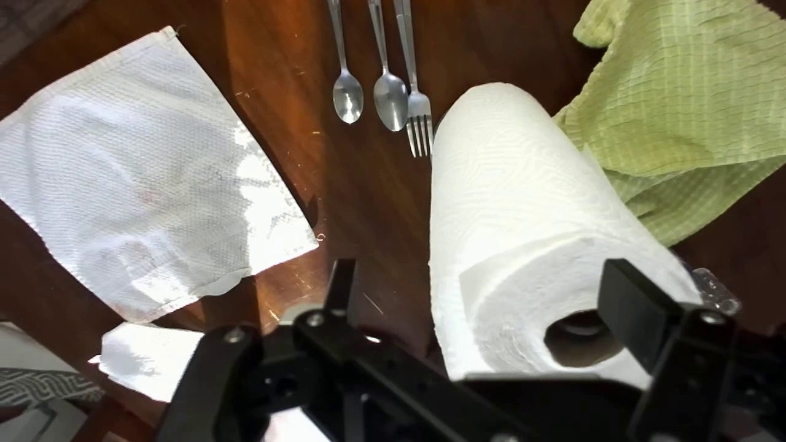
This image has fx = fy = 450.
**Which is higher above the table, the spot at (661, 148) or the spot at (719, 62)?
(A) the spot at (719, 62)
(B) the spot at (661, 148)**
A

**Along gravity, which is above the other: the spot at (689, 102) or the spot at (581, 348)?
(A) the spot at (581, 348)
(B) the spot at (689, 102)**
A

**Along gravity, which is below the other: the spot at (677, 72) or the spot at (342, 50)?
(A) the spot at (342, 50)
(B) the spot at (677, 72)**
A

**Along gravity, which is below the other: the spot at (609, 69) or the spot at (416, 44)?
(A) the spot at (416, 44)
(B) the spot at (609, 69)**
A

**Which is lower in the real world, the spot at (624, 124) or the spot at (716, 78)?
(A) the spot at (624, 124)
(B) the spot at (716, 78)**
A

